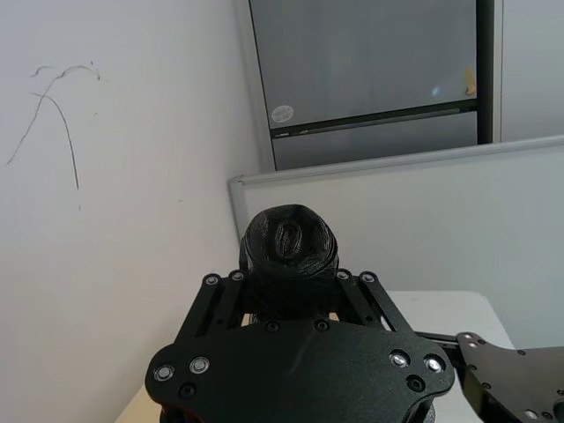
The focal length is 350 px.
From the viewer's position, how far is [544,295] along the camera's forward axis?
72.5 centimetres

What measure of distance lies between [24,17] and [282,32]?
2.816ft

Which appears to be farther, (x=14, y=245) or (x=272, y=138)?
(x=272, y=138)

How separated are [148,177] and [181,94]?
0.604 ft

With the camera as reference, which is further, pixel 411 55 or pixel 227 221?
pixel 411 55

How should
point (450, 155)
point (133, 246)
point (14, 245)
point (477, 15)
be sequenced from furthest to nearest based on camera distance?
point (477, 15) > point (450, 155) > point (133, 246) > point (14, 245)

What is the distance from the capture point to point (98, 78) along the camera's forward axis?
0.419 meters

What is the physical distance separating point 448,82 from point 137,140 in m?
0.948

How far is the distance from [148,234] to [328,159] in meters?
0.772

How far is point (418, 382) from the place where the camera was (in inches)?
4.03

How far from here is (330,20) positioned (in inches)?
41.24

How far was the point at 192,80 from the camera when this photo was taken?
64.9 cm

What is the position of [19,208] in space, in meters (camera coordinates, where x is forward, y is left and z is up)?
(0.317, 0.243, -0.002)

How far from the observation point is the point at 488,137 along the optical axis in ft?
3.399

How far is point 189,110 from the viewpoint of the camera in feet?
2.078

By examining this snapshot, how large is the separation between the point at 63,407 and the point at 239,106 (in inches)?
28.73

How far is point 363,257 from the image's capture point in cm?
75.2

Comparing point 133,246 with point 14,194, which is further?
point 133,246

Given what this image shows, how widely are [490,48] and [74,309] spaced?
1.159 meters

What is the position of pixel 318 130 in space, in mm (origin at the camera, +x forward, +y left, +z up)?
(1139, -114, 247)

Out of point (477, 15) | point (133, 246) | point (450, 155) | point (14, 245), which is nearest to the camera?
point (14, 245)

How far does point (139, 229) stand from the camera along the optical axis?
481mm

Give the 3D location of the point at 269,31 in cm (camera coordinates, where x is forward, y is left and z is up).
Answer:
(106.9, 4.5, 54.1)
